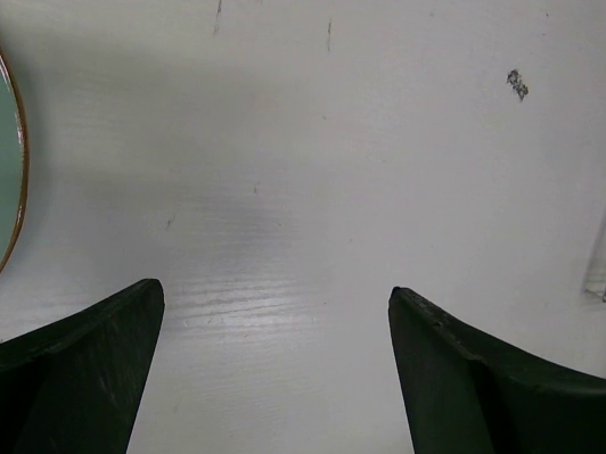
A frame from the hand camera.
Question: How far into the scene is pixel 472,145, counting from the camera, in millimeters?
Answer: around 331 mm

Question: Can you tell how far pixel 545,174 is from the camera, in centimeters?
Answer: around 39 cm

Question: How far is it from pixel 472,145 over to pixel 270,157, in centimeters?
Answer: around 17 cm

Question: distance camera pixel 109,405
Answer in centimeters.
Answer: around 11 cm

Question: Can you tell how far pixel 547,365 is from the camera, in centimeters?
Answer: around 8 cm

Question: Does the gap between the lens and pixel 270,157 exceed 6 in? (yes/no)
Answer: yes

